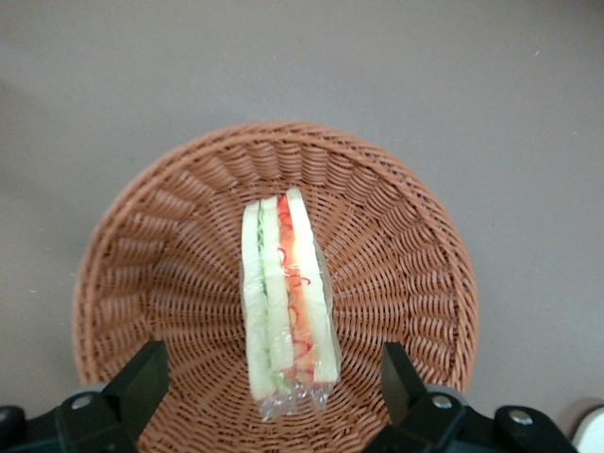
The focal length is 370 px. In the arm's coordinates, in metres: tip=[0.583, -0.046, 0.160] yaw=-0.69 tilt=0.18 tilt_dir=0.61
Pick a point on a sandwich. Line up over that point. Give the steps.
Sandwich: pixel (285, 300)
Going straight down, the gripper lands at: (279, 322)
Gap right in the image ~ 0.004 m
Gap up in the image ~ 0.011 m
Image right, in the arm's axes = (cos(yaw), sin(yaw)) = (cos(-0.69), sin(-0.69)) = (0.771, -0.637)
Image up, in the arm's axes = (-sin(yaw), cos(yaw)) = (0.637, 0.771)
Move = gap right * image right + gap up * image up = 0.004 * (0.771, -0.637) + 0.011 * (0.637, 0.771) = (0.010, 0.006) m
Target = tip + move = (0.583, -0.046) + (0.010, 0.006) = (0.593, -0.040) m
Length of the move = sqrt(0.010**2 + 0.006**2) = 0.012 m
Lined up to begin with (within 0.02 m)? 0.012 < 0.02, so yes
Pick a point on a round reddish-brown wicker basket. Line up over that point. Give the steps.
Round reddish-brown wicker basket: pixel (396, 237)
Going straight down, the gripper lands at: (279, 322)
Gap right in the image ~ 0.097 m
Gap up in the image ~ 0.048 m
Image right, in the arm's axes = (cos(yaw), sin(yaw)) = (cos(-0.69), sin(-0.69)) = (0.771, -0.637)
Image up, in the arm's axes = (-sin(yaw), cos(yaw)) = (0.637, 0.771)
Move = gap right * image right + gap up * image up = 0.097 * (0.771, -0.637) + 0.048 * (0.637, 0.771) = (0.105, -0.025) m
Target = tip + move = (0.583, -0.046) + (0.105, -0.025) = (0.688, -0.071) m
Length of the move = sqrt(0.105**2 + (-0.025)**2) = 0.108 m
Lined up to begin with (within 0.02 m)? 0.108 >= 0.02, so no
